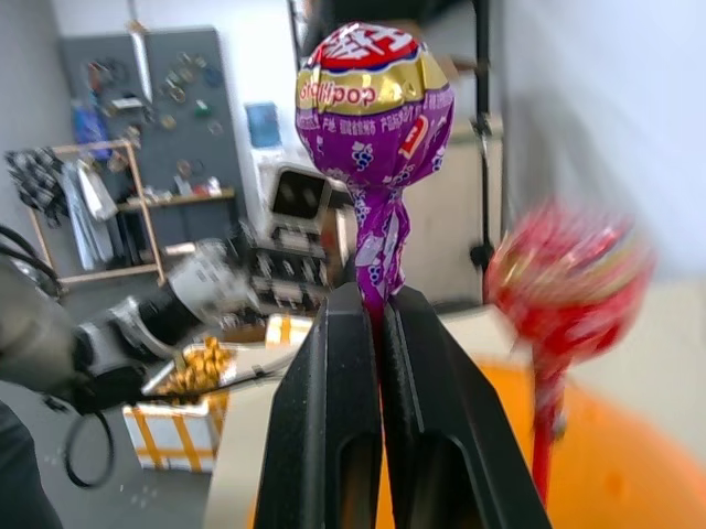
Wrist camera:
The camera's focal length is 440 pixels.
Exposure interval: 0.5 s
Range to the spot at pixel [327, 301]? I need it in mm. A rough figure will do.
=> About 84 mm from the camera.
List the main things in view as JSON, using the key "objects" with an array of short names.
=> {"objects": ["purple lollipop", "red lollipop", "black gripper jaws", "robot arm", "orange object", "white box with orange tape", "clothes rack", "grey pegboard"]}
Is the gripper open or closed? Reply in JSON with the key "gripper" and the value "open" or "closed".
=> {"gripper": "closed"}
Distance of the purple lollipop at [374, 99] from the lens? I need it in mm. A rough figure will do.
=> It's roughly 83 mm from the lens.
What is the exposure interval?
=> 0.5 s
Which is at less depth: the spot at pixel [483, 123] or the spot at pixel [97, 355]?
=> The spot at pixel [97, 355] is the nearer one.
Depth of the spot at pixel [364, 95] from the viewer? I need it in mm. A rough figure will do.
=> It's roughly 84 mm from the lens.
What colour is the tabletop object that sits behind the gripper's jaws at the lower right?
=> It is orange.
